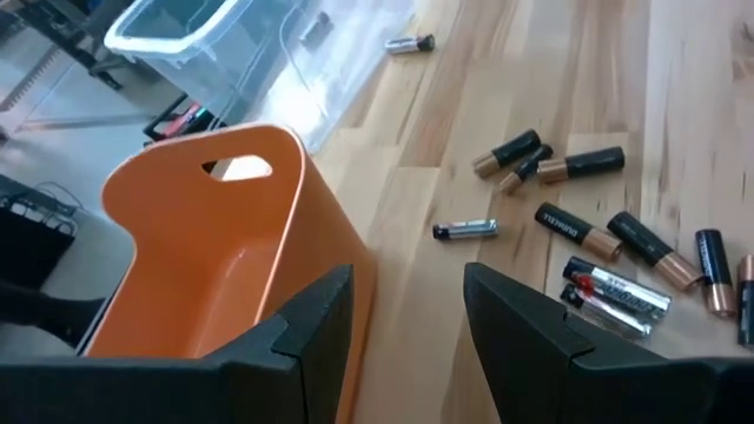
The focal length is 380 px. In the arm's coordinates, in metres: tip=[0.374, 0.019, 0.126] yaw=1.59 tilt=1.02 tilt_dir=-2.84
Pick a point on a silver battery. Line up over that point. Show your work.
Silver battery: at (606, 312)
Spot straight below the gripper: (503, 377)
Offset right in the picture ≈ 0.060 m
Offset up in the picture ≈ 0.026 m
Picture right, in the arm's axes = (cos(yaw), sin(yaw)) = (cos(1.59), sin(1.59)) = (-0.019, 1.000)
Picture up, in the arm's axes = (-sin(yaw), cos(yaw)) = (-1.000, -0.019)
Move = offset right × picture right + offset up × picture up = 0.060 × (-0.019, 1.000) + 0.026 × (-1.000, -0.019) = (-0.027, 0.060) m
Target = tip + move = (0.374, 0.019) + (-0.027, 0.060) = (0.347, 0.079) m
Distance to move = √((-0.027)² + 0.060²) = 0.066 m
Already lined up (within 0.02 m)? 0.066 ≥ 0.02, so no
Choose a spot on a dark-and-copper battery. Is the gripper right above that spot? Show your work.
Dark-and-copper battery: at (676, 270)
Spot straight below the gripper: (503, 377)
Offset right in the picture ≈ 0.097 m
Offset up in the picture ≈ 0.040 m
Picture right, in the arm's axes = (cos(yaw), sin(yaw)) = (cos(1.59), sin(1.59)) = (-0.019, 1.000)
Picture up, in the arm's axes = (-sin(yaw), cos(yaw)) = (-1.000, -0.019)
Move = offset right × picture right + offset up × picture up = 0.097 × (-0.019, 1.000) + 0.040 × (-1.000, -0.019) = (-0.042, 0.096) m
Target = tip + move = (0.374, 0.019) + (-0.042, 0.096) = (0.332, 0.115) m
Distance to move = √((-0.042)² + 0.096²) = 0.105 m
Lined up (within 0.02 m)? 0.105 ≥ 0.02, so no
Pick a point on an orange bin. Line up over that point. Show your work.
Orange bin: at (242, 239)
Spot straight below the gripper: (503, 377)
Offset right in the picture ≈ -0.196 m
Offset up in the picture ≈ 0.127 m
Picture right, in the arm's axes = (cos(yaw), sin(yaw)) = (cos(1.59), sin(1.59)) = (-0.019, 1.000)
Picture up, in the arm's axes = (-sin(yaw), cos(yaw)) = (-1.000, -0.019)
Move = offset right × picture right + offset up × picture up = -0.196 × (-0.019, 1.000) + 0.127 × (-1.000, -0.019) = (-0.123, -0.198) m
Target = tip + move = (0.374, 0.019) + (-0.123, -0.198) = (0.251, -0.179) m
Distance to move = √((-0.123)² + (-0.198)²) = 0.233 m
Already lined up (within 0.02 m)? 0.233 ≥ 0.02, so no
